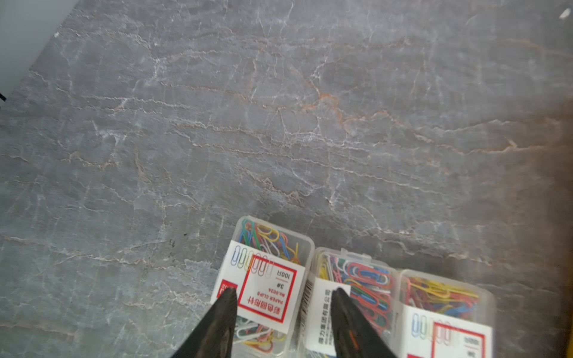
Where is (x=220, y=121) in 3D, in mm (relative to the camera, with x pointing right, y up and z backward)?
(-54, 46, -168)

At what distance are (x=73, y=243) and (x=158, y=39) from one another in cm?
17.6

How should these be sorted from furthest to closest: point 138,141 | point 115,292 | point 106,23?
point 106,23, point 138,141, point 115,292

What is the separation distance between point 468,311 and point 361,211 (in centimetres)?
7.7

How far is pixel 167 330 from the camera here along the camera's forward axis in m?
0.14

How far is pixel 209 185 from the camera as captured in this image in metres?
0.16

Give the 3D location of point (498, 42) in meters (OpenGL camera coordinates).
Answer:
(0.188, 0.114, -0.176)

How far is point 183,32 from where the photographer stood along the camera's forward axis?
18.7 centimetres

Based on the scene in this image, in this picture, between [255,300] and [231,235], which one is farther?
[231,235]

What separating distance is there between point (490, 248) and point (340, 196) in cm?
11.0

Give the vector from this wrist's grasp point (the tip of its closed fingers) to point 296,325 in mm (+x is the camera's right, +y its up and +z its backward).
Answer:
(7, -37, -35)

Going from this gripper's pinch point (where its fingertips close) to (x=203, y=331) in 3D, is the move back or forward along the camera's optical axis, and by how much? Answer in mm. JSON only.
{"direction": "back", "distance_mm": 28}

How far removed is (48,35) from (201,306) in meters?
0.27

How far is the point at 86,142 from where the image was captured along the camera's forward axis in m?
0.17

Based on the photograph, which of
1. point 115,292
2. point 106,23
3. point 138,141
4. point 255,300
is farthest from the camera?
point 106,23

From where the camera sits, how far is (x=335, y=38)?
0.18m

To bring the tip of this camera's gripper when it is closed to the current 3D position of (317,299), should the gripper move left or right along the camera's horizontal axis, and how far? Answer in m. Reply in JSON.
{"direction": "right", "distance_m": 0.019}

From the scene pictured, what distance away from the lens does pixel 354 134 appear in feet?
0.53

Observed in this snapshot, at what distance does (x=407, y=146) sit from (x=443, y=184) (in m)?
0.04

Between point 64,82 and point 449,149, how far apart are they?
0.33 meters

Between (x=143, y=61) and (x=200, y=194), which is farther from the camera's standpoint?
(x=143, y=61)

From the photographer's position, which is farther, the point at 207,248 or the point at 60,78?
the point at 60,78

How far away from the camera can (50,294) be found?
0.473 feet

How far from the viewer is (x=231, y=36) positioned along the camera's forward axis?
184 millimetres

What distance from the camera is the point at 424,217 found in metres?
0.15

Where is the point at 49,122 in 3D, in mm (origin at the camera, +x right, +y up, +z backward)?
(-202, 47, -172)

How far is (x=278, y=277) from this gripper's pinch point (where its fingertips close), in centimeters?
3.0
